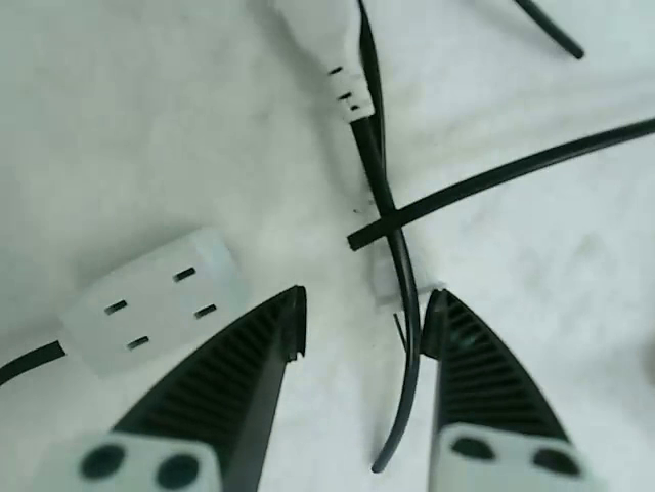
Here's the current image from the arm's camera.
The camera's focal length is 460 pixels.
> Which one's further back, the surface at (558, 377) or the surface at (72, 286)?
The surface at (558, 377).
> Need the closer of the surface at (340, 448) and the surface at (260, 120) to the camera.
The surface at (260, 120).
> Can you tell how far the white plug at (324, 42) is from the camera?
133 mm.
